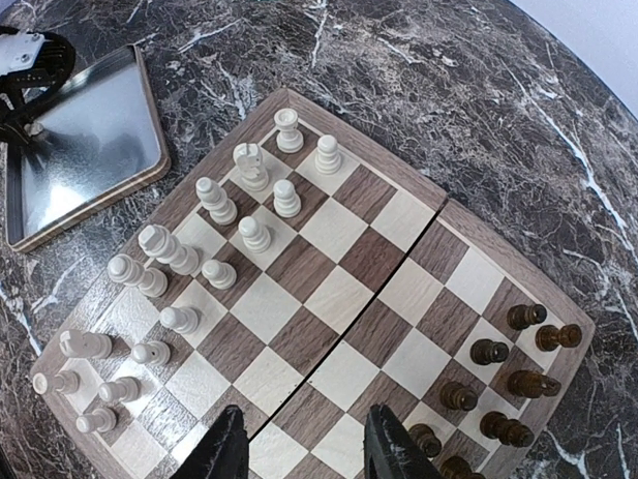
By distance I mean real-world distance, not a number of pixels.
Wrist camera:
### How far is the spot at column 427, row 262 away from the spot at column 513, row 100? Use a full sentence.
The vector from the spot at column 427, row 262 to the spot at column 513, row 100 has a length of 19.2cm.

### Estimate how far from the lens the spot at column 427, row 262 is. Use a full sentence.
The spot at column 427, row 262 is at a depth of 20.5cm.

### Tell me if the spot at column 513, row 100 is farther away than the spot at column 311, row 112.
Yes

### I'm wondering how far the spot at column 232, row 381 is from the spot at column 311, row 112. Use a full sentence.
The direct distance between the spot at column 311, row 112 and the spot at column 232, row 381 works out to 18.1cm.

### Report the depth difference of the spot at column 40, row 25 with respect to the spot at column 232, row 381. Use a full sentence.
The depth offset of the spot at column 40, row 25 relative to the spot at column 232, row 381 is 15.2cm.

